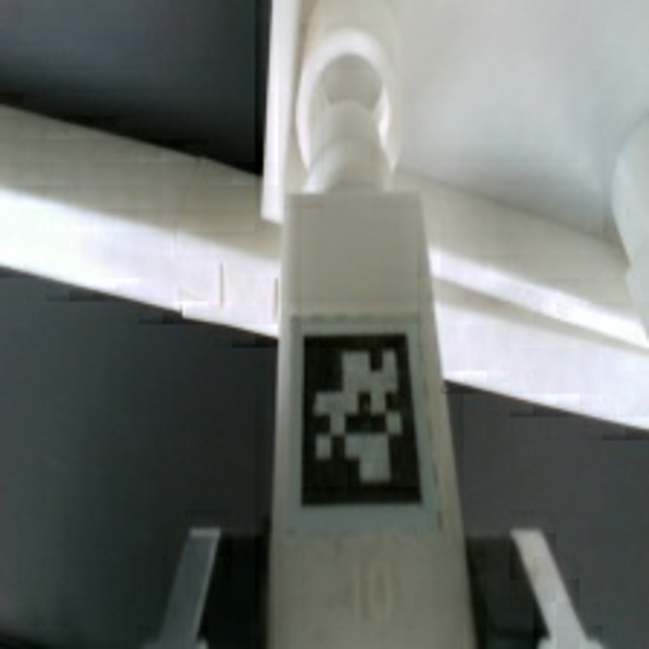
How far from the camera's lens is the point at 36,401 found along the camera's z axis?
0.242m

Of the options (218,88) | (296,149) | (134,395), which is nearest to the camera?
(296,149)

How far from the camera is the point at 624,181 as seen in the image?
0.165m

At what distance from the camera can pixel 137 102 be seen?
0.176 meters

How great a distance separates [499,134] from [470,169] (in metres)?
0.012

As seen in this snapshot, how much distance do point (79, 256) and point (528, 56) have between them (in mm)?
162

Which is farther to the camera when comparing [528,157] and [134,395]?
[134,395]

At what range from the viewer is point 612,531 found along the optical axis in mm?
250

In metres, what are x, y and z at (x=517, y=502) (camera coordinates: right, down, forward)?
(0.100, 0.055, 0.245)

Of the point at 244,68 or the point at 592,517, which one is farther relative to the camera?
the point at 592,517

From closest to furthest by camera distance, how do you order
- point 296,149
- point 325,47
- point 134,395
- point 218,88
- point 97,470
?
point 325,47 → point 296,149 → point 218,88 → point 134,395 → point 97,470

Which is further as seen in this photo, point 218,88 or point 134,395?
point 134,395

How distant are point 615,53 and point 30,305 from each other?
25.0cm

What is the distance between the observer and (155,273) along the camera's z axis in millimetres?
166

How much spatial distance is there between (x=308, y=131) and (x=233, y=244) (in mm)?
39

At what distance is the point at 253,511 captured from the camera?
265 millimetres

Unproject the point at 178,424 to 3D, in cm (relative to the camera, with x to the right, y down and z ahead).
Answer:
(-8.0, 3.1, 24.2)

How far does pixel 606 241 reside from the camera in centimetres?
17.6

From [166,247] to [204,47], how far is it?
0.043 metres

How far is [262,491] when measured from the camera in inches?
10.13

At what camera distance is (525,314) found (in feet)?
0.540

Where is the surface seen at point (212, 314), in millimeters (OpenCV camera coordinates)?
(-43, -1, 171)

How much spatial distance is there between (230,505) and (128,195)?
0.132 metres
